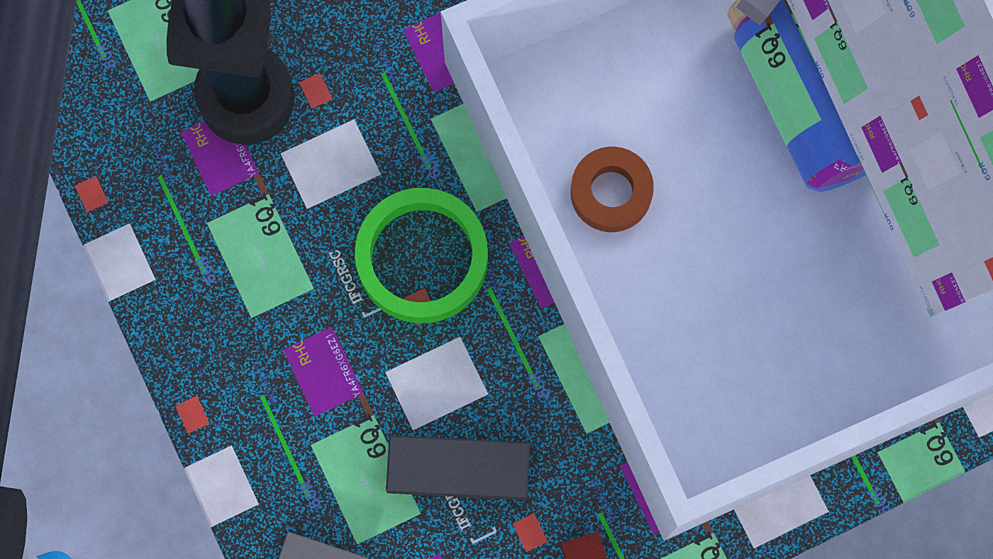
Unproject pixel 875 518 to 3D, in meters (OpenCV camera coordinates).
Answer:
(0.399, 0.252, 2.186)

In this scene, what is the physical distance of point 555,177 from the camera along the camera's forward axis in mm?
1575

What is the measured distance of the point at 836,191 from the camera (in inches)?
61.92

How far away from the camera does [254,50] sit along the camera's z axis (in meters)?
1.406

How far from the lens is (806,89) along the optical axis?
1.511 meters

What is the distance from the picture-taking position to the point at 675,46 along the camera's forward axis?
159.6cm

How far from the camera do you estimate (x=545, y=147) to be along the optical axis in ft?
5.183

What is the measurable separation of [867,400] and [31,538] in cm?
101.5

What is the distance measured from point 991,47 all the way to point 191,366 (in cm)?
62.4

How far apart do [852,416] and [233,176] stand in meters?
0.499

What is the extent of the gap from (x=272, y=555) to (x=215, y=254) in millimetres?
230

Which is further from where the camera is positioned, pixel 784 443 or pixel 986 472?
pixel 986 472

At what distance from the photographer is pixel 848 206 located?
5.152 feet

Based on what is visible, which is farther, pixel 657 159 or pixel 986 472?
pixel 986 472

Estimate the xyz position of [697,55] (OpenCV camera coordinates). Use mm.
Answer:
(154, -172, 1595)

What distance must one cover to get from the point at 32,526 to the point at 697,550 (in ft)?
3.022

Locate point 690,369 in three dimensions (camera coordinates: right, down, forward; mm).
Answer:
(144, 67, 1545)

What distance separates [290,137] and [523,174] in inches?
8.72

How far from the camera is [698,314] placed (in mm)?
1554

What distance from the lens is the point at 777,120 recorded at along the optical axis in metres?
1.538
